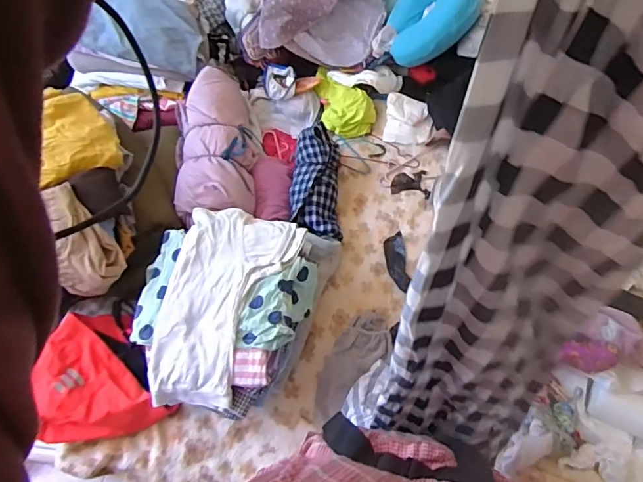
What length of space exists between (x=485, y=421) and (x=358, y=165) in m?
0.775

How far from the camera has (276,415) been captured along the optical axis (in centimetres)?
90.0

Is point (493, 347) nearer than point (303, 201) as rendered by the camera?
Yes

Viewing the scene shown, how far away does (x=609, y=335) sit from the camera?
795 millimetres

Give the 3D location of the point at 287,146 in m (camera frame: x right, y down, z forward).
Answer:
(-0.088, -0.247, 1.215)

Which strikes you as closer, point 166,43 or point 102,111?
point 102,111

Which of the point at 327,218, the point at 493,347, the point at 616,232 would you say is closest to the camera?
the point at 616,232

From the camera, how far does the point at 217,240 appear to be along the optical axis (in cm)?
86.2

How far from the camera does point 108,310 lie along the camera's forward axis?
978 mm

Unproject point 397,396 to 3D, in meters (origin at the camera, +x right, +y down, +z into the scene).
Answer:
(0.078, 0.157, 0.464)

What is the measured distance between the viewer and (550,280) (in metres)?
0.354

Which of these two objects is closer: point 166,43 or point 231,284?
point 231,284

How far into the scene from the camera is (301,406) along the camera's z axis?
0.910 meters

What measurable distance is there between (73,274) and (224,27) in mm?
913

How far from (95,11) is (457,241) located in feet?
4.013

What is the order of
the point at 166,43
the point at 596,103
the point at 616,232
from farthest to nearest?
the point at 166,43 > the point at 616,232 > the point at 596,103

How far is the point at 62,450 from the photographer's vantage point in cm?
87.7

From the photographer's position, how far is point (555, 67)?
0.682 feet

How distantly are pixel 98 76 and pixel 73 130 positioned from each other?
39.7 centimetres

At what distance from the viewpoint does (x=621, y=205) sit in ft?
0.873

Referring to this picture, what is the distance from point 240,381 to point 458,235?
1.941 ft

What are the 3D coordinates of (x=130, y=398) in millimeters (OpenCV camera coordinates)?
(-348, 288, 864)

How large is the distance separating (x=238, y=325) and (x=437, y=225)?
58.9 cm
